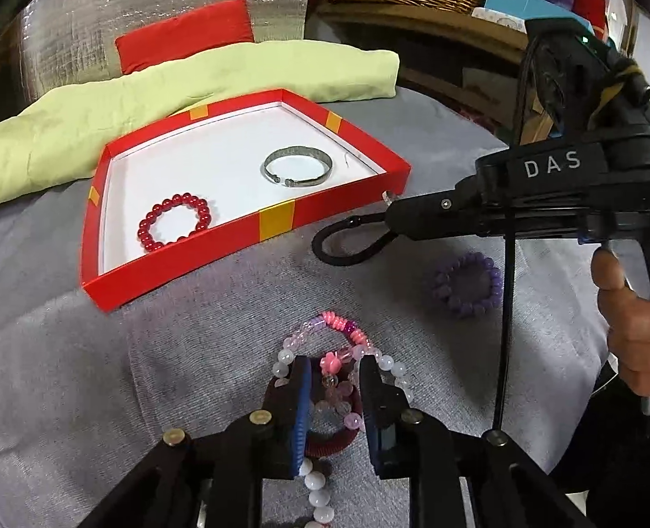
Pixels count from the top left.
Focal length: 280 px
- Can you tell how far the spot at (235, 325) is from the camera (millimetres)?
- 151 mm.
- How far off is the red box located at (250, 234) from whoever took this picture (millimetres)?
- 181 mm.
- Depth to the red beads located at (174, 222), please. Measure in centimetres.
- 19.6 cm.
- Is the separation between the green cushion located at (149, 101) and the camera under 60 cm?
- Yes.
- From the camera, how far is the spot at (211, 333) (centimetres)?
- 14.7 cm.
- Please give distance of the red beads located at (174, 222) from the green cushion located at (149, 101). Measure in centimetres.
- 24.0 cm.
